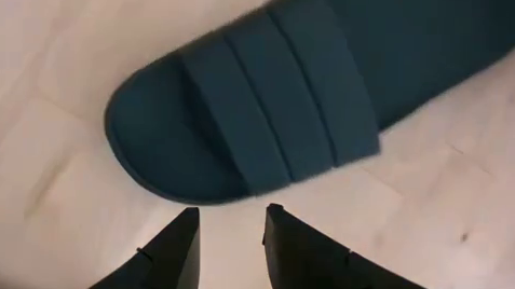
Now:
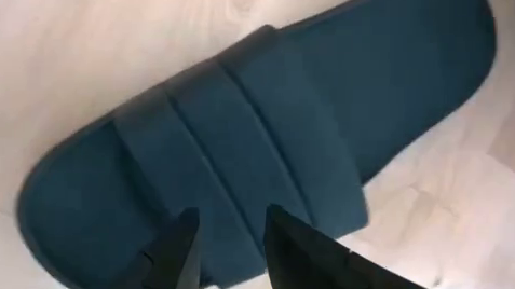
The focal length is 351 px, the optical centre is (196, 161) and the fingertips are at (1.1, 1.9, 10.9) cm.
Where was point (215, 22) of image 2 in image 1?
out of view
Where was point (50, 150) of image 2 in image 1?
[130, 76]
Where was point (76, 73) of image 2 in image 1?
[153, 17]
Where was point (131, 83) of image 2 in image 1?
[195, 25]
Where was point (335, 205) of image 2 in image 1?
[352, 137]
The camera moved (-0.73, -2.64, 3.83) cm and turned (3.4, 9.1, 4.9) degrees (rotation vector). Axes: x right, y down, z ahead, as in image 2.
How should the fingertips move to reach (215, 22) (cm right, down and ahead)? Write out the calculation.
Same point in image 1: out of view, so can't triangulate
Depth ≈ 17.0 cm
Right of the camera = (x - centre x) × depth / focal length = (215 - 196) × 17.0 / 351 = 0.9 cm
Down from the camera = (y - centre y) × depth / focal length = (22 - 161) × 17.0 / 351 = -6.7 cm
From the fingertips = (right, down, depth) - fingertips = (0.9, -6.7, 17.0) - (1.1, 1.9, 10.9) = (-0.2, -8.6, 6.1) cm
Is that point where the fingertips would close? no
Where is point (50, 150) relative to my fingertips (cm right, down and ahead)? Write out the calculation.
Same point in image 1: (130, 76)
Lens distortion: small
Corrected for the turn = (130, 76) rotated by (-3.4, -9.1, -4.9) degrees = (65, 103)
Parallax in y = 103 - 150 = -47 px
Pixels from centre = 103 - 161 = -58 px
Depth = (focal length × move down - pixels from centre × move ahead) / parallax = (351 × (-2.64) - (-58) × 3.83) / (-47) = (-926.64 - (-222.14)) / (-47) = -704.5 / (-47) = 15.0 cm
Right of the camera = (x - centre x) × depth / focal length = (50 - 196) × 15.0 / 351 = -6.2 cm
Down from the camera = (y - centre y) × depth / focal length = (150 - 161) × 15.0 / 351 = -0.5 cm
From the fingertips = (right, down, depth) - fingertips = (-6.2, -0.5, 15.0) - (1.1, 1.9, 10.9) = (-7.3, -2.4, 4.1) cm
Is that point where the fingertips would close? no
